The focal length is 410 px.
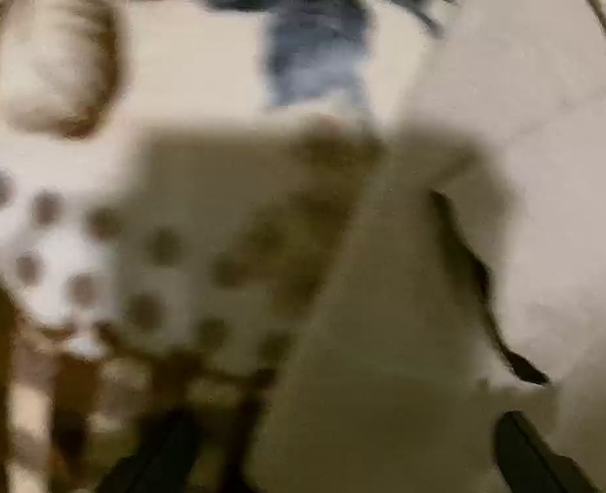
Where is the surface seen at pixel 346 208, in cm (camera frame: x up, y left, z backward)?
(1.0, -1.1, -10.6)

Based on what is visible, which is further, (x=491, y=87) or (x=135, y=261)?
(x=491, y=87)

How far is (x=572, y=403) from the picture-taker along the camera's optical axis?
0.122 m

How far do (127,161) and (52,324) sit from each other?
46 mm

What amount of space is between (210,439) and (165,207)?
0.203 ft

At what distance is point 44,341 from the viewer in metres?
0.090

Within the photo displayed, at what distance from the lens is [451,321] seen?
11.0 cm

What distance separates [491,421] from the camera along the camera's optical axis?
0.374 ft

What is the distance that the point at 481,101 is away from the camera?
0.115 meters

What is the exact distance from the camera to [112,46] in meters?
0.093

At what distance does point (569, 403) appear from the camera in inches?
4.80

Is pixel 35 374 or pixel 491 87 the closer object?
pixel 35 374

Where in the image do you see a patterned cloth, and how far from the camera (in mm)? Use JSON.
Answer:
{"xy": [64, 49], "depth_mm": 90}

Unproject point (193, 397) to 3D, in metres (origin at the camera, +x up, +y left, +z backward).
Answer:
(-0.038, 0.030, -0.098)

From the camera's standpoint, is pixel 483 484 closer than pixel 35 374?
No

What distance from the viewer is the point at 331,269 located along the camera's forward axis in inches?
4.13

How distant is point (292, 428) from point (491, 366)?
0.065 metres

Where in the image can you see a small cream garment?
(570, 261)

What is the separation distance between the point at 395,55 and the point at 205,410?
4.49 inches
